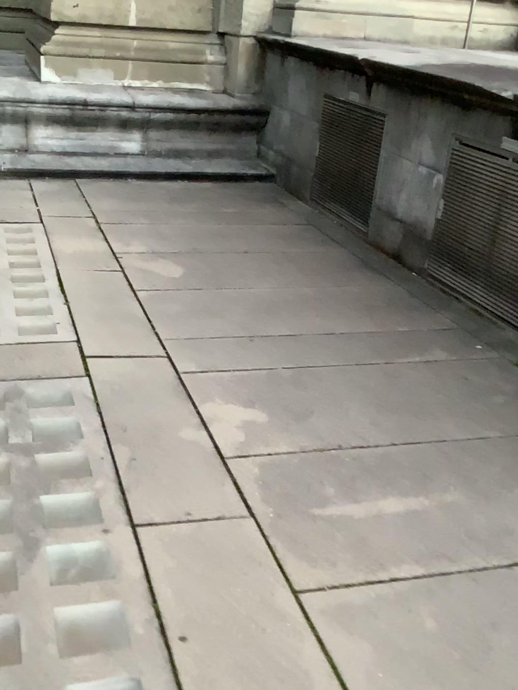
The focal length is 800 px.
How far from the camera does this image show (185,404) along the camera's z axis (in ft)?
10.7

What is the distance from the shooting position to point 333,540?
2508 mm

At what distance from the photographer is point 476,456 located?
10.1ft

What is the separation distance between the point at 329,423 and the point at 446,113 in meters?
2.51

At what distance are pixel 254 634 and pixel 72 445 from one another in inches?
43.6

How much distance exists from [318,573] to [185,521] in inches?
17.8

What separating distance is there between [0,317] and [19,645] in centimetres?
228

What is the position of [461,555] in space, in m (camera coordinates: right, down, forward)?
(0.63, 0.65, 2.50)

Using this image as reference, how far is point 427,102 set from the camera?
198 inches

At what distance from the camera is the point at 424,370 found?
3824 millimetres

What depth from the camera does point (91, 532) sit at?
2.41m

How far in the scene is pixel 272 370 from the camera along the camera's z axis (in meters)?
3.66

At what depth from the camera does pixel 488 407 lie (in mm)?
3513

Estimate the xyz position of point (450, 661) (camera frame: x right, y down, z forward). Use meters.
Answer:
(0.49, 0.81, 2.06)

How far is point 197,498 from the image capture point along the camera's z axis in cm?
264

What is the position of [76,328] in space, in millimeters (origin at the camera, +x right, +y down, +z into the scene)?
(-895, -79, 3888)

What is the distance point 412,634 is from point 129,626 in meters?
0.75
